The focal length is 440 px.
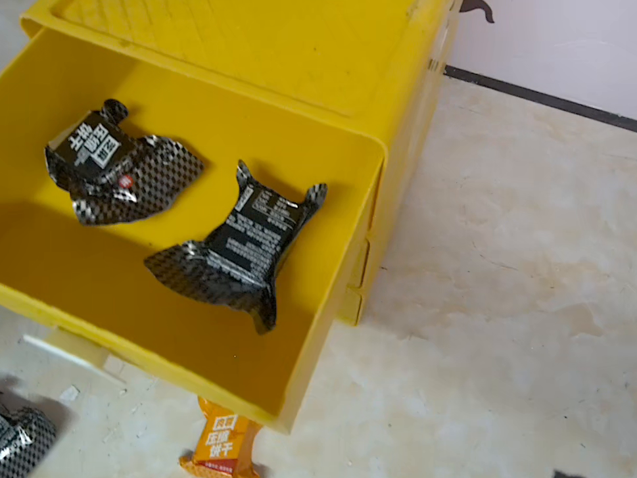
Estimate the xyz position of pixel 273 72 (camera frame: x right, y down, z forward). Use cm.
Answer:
(-2.0, -7.0, 20.6)

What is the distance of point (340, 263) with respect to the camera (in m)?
0.172

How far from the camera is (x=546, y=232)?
0.420 m

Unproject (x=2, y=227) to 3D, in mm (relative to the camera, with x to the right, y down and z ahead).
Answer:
(-161, -5, 240)

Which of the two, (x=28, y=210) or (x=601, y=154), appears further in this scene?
(x=601, y=154)

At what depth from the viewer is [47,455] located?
34.0 centimetres

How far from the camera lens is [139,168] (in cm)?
25.0

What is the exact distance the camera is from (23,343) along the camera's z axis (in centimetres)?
38.1

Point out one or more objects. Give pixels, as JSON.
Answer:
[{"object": "top drawer", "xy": [75, 296]}]

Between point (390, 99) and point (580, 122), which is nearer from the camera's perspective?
point (390, 99)

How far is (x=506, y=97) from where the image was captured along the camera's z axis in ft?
1.664

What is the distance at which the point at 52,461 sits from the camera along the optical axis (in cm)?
33.8

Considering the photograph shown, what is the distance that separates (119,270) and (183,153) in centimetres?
7.0

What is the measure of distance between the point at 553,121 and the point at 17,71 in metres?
0.492

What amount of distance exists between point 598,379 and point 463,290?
0.428ft

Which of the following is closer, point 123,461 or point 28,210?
point 28,210

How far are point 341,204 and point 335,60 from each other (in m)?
0.072

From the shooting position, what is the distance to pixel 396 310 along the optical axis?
1.266ft
